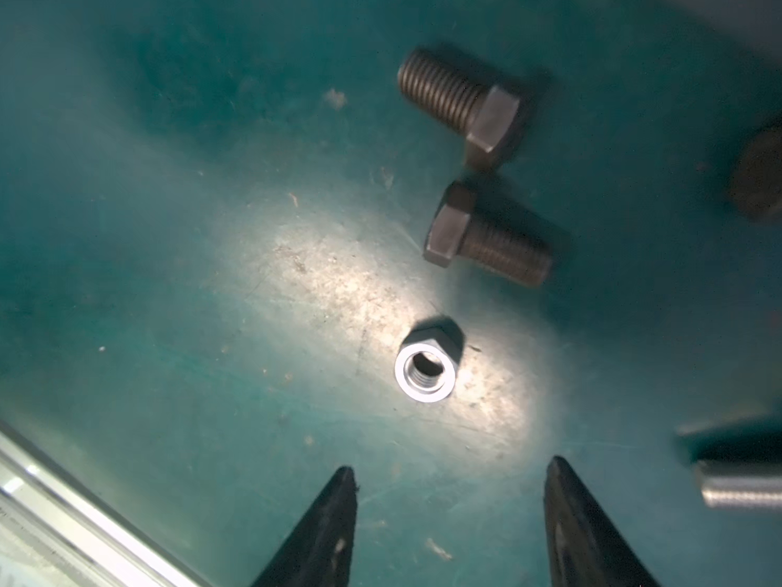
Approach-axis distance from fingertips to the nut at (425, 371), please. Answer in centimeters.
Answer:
5.2
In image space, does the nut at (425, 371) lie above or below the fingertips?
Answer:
above
